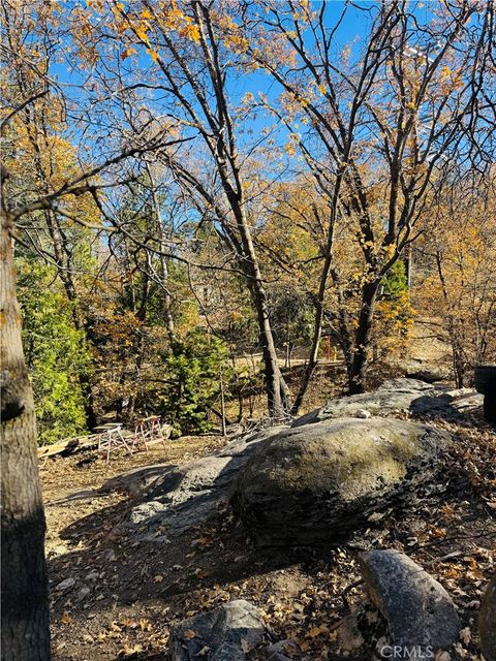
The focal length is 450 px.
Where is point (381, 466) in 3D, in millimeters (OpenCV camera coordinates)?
(1130, 1148, 3844)

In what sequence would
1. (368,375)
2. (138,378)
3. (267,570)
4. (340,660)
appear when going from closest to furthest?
(340,660) → (267,570) → (138,378) → (368,375)

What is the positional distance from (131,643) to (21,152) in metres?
9.95

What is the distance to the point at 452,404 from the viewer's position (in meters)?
6.12

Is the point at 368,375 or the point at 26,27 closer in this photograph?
the point at 26,27

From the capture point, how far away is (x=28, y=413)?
2.42m

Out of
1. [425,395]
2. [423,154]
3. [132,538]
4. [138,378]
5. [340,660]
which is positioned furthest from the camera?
[138,378]

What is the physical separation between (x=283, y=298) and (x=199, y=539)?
8197mm

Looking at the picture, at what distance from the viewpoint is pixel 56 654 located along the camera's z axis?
332cm

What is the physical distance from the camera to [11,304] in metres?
2.39

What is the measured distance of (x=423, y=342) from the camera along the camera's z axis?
1942cm

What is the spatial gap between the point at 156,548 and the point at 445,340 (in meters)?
10.6

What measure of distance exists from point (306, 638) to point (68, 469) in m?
7.70

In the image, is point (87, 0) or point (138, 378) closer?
point (87, 0)

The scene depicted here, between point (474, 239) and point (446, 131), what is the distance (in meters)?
8.43

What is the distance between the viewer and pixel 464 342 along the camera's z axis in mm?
12109

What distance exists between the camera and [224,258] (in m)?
5.41

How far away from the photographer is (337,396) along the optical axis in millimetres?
16766

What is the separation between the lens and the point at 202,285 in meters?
8.86

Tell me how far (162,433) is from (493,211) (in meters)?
8.86

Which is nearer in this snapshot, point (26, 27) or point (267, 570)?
point (267, 570)

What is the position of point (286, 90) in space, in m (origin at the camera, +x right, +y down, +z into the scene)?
(0.85, -5.29, 10.02)

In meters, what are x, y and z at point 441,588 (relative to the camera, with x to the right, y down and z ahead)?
(1.11, 1.48, 2.62)
